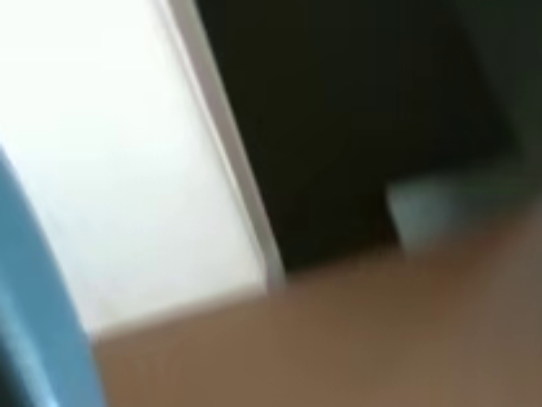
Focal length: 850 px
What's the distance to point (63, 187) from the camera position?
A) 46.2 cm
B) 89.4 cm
B)
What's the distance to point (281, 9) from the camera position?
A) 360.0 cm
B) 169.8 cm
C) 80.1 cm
B)
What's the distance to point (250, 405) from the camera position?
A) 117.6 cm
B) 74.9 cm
A)
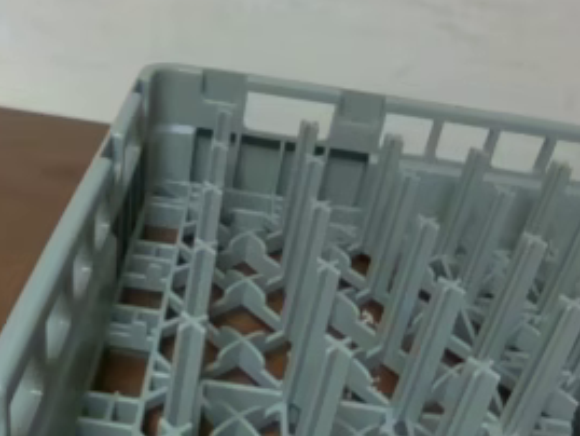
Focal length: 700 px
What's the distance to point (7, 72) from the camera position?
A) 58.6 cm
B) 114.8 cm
A)
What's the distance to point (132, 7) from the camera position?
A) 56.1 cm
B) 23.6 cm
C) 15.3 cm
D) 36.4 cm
A)
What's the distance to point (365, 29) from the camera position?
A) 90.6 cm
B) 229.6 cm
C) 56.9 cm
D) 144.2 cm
C)
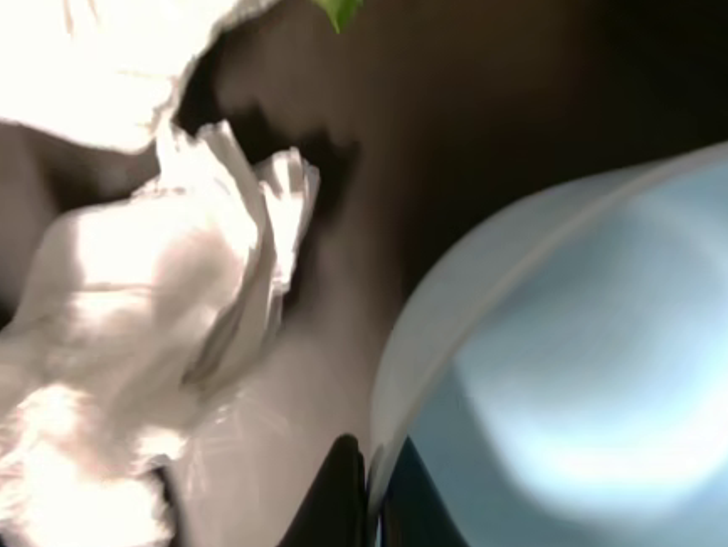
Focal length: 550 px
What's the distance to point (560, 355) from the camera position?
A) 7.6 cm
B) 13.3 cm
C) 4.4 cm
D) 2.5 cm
B)
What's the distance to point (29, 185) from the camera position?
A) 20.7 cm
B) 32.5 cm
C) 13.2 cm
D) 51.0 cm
C)
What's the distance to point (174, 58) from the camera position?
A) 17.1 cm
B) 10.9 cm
B)
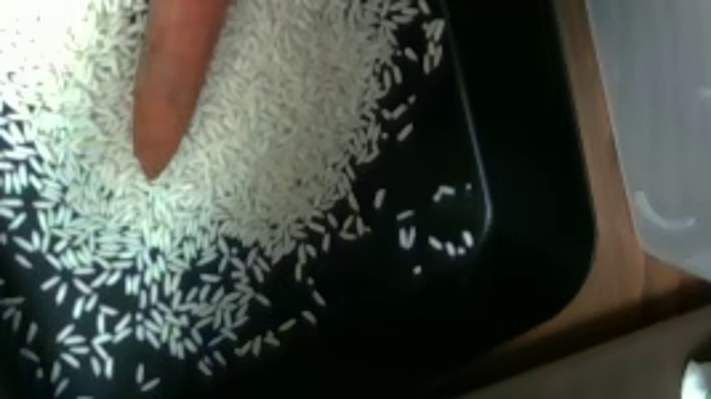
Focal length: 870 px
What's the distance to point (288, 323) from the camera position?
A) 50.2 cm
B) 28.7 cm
B)
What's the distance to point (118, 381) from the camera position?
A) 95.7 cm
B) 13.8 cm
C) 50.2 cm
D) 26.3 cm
D)
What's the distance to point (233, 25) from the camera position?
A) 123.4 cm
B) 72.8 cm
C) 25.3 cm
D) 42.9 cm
C)
